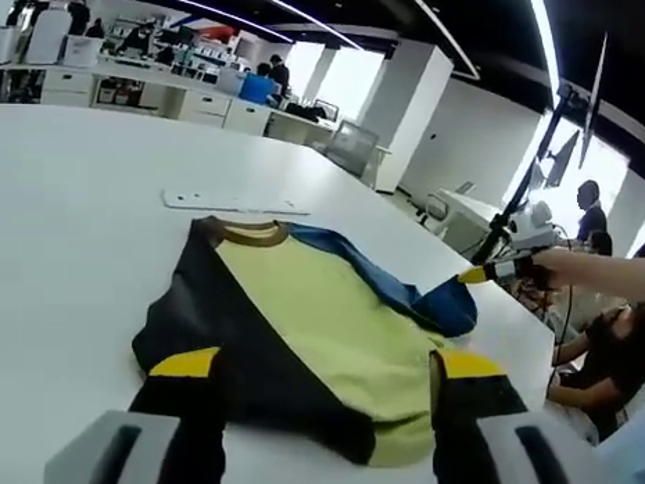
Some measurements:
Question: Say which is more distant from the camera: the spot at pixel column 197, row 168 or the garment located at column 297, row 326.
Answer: The spot at pixel column 197, row 168.

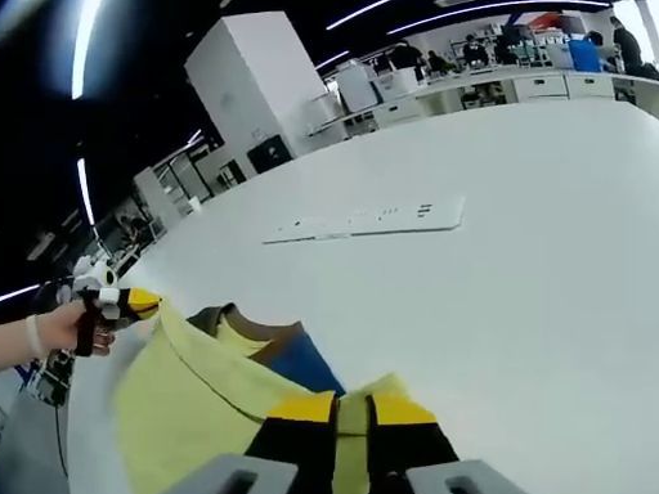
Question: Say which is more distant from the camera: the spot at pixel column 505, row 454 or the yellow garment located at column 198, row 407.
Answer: The yellow garment located at column 198, row 407.

